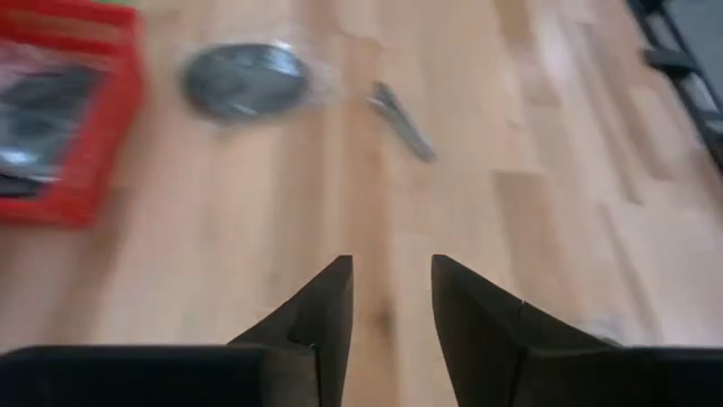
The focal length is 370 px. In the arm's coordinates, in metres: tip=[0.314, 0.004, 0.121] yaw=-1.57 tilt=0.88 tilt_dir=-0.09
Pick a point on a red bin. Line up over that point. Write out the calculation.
Red bin: at (84, 28)
Spot straight below the gripper: (360, 345)
Gap right in the picture ≈ -0.199 m
Gap up in the picture ≈ 0.197 m
Picture right, in the arm's axes = (cos(yaw), sin(yaw)) = (cos(-1.57), sin(-1.57)) = (0.001, -1.000)
Picture up, in the arm's axes = (-sin(yaw), cos(yaw)) = (1.000, 0.001)
Move = gap right × picture right + gap up × picture up = -0.199 × (0.001, -1.000) + 0.197 × (1.000, 0.001) = (0.197, 0.199) m
New position = tip + move = (0.314, 0.004) + (0.197, 0.199) = (0.511, 0.203) m
Distance to move = √(0.197² + 0.199²) = 0.280 m
Lined up already (within 0.02 m)? 0.280 ≥ 0.02, so no
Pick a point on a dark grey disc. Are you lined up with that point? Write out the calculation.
Dark grey disc: at (244, 78)
Spot straight below the gripper: (360, 345)
Gap right in the picture ≈ -0.096 m
Gap up in the picture ≈ 0.200 m
Picture right, in the arm's axes = (cos(yaw), sin(yaw)) = (cos(-1.57), sin(-1.57)) = (0.001, -1.000)
Picture up, in the arm's axes = (-sin(yaw), cos(yaw)) = (1.000, 0.001)
Move = gap right × picture right + gap up × picture up = -0.096 × (0.001, -1.000) + 0.200 × (1.000, 0.001) = (0.200, 0.096) m
New position = tip + move = (0.314, 0.004) + (0.200, 0.096) = (0.514, 0.100) m
Distance to move = √(0.200² + 0.096²) = 0.222 m
Lined up (within 0.02 m)? 0.222 ≥ 0.02, so no
